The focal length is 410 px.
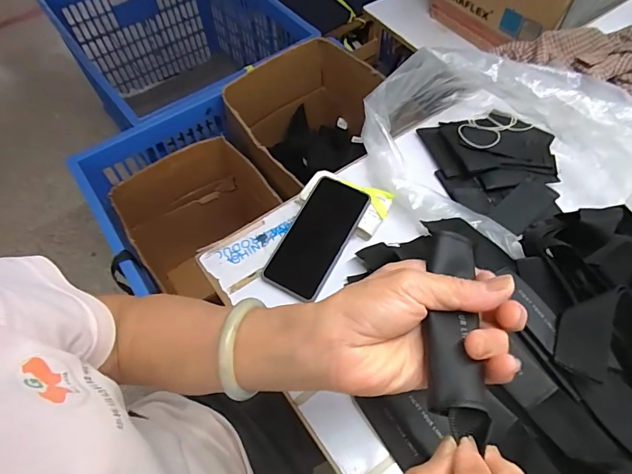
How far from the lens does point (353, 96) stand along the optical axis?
1.273 meters

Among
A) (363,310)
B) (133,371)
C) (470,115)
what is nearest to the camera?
(363,310)

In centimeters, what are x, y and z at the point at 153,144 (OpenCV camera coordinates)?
(-42.5, -24.1, 107.2)

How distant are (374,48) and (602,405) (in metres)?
1.413

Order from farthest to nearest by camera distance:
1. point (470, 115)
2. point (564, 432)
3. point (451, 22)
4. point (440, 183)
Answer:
1. point (451, 22)
2. point (470, 115)
3. point (440, 183)
4. point (564, 432)

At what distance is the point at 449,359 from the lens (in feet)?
0.715

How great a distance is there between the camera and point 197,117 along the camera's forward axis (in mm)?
1128

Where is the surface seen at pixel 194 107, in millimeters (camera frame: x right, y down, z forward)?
(-326, -347, 1102)

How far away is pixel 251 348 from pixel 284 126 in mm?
1118

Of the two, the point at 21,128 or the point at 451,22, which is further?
the point at 21,128

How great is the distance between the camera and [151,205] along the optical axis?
1090 millimetres

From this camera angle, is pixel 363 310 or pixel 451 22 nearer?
pixel 363 310

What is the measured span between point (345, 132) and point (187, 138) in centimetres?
49.6

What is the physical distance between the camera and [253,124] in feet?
3.963

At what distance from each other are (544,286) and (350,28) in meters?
1.188

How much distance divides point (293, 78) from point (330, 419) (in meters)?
1.026

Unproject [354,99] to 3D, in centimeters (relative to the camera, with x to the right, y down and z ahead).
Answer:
(12.0, -42.8, 127.7)

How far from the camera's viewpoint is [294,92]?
49.31 inches

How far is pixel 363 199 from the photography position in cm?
54.5

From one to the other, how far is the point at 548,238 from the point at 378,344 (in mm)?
319

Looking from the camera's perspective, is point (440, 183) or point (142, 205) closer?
point (440, 183)

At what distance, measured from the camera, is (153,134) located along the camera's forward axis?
106.3 cm

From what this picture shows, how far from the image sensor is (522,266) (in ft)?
1.411
